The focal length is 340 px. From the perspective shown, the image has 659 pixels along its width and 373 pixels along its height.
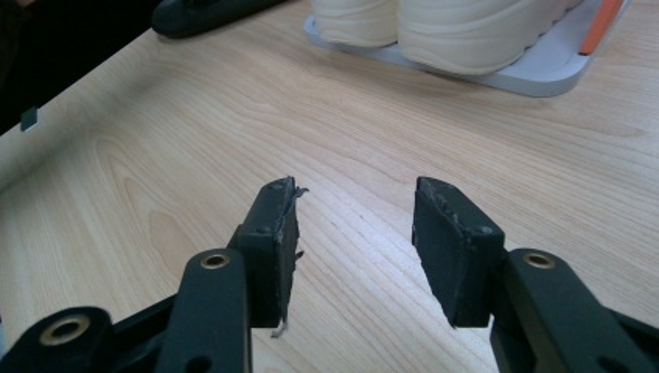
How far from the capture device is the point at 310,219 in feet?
0.70

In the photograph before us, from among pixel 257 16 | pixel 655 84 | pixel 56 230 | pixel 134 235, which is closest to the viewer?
pixel 655 84

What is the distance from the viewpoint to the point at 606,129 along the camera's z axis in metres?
0.19

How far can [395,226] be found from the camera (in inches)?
7.66

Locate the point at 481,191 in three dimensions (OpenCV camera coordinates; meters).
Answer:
(0.086, 0.003, 0.191)

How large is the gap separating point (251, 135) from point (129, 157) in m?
0.13

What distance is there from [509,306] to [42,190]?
16.09 inches

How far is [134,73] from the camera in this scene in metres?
0.41

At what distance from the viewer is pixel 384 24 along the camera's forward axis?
0.25 metres

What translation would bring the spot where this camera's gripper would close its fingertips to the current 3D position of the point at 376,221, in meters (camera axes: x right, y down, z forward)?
(0.020, 0.014, 0.088)

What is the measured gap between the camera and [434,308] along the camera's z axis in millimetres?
164

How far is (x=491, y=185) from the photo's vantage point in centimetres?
19.1

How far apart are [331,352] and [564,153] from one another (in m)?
0.17

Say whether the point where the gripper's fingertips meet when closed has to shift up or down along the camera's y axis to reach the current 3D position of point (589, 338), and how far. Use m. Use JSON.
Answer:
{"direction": "down", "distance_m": 0.016}

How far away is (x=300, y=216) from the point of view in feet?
0.72

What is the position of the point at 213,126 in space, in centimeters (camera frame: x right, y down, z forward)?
(-10.3, -5.3, 30.2)

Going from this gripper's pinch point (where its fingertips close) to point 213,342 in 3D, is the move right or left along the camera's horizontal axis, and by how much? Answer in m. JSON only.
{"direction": "left", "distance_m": 0.026}

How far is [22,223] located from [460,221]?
1.268ft

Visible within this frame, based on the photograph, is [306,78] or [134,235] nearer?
[134,235]

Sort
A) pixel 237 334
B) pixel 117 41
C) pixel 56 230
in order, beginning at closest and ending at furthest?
pixel 237 334 → pixel 56 230 → pixel 117 41

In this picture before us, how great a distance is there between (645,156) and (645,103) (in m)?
0.04

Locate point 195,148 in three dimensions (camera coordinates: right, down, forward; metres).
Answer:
(-0.115, -0.033, 0.291)

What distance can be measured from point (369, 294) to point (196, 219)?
0.14m

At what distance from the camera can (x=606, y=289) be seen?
14.7cm

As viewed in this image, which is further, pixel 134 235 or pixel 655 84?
pixel 134 235

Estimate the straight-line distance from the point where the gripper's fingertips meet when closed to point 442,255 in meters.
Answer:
0.04
